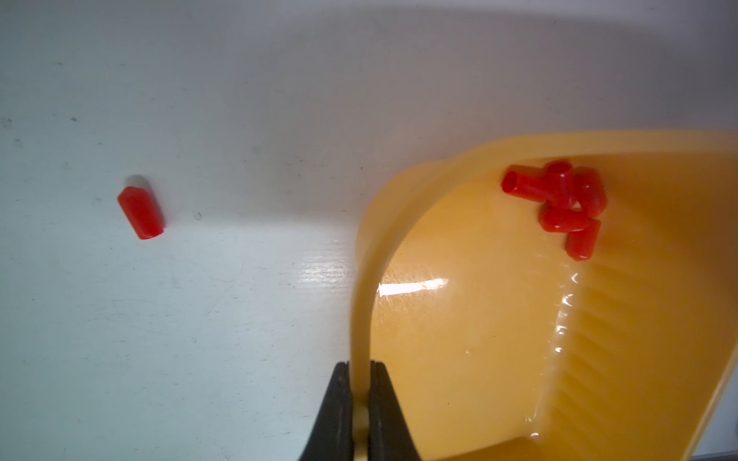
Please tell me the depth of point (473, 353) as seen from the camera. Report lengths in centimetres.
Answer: 17.4 cm
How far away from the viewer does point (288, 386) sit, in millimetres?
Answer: 176 mm
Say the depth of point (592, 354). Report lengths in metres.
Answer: 0.165 m
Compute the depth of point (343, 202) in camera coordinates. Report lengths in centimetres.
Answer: 13.7 cm
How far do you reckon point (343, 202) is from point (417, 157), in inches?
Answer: 1.7 in
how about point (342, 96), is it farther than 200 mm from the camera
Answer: nope
